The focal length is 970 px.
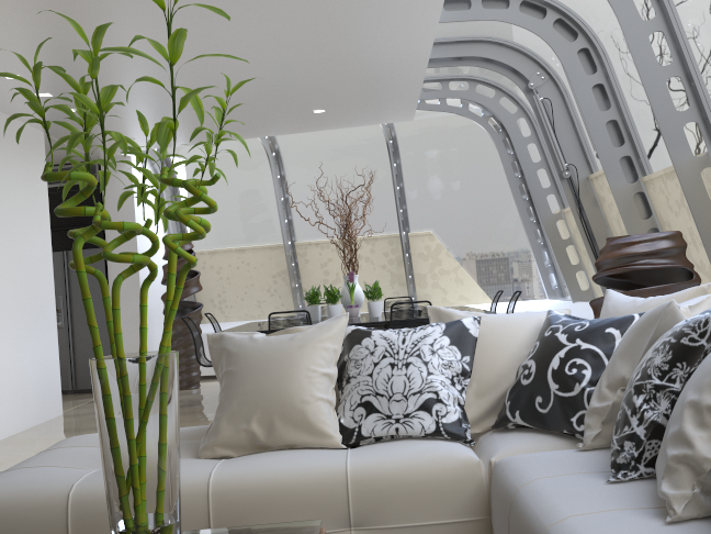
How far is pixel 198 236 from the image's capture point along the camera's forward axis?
7.27 ft

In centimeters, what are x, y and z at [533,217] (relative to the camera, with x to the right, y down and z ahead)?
(225, -63, 1214)

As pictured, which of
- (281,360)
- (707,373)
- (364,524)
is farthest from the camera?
(281,360)

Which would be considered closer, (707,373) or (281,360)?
(707,373)

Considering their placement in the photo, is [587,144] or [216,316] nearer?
[587,144]

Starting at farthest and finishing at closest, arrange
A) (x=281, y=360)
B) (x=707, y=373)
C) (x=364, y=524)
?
(x=281, y=360), (x=364, y=524), (x=707, y=373)

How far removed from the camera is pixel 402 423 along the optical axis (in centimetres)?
353

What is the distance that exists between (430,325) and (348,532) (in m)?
0.90

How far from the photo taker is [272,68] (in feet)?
26.3

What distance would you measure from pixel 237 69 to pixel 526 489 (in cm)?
591

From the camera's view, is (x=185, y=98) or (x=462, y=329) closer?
(x=185, y=98)

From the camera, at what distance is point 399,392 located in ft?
11.7

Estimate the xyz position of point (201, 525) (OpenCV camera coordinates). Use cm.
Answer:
(-50, 85, 323)

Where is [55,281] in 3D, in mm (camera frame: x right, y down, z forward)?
(-3770, 186, 12530)

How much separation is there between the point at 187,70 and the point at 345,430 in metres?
4.99

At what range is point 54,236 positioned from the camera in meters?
12.5

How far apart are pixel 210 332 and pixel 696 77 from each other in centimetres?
855

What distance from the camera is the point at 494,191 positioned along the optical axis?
40.1 feet

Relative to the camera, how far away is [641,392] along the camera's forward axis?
2.62 m

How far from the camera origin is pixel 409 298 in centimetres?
1257

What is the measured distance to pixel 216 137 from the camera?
2.24 metres

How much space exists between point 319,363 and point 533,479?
3.78ft

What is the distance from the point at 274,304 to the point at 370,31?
22.1 feet
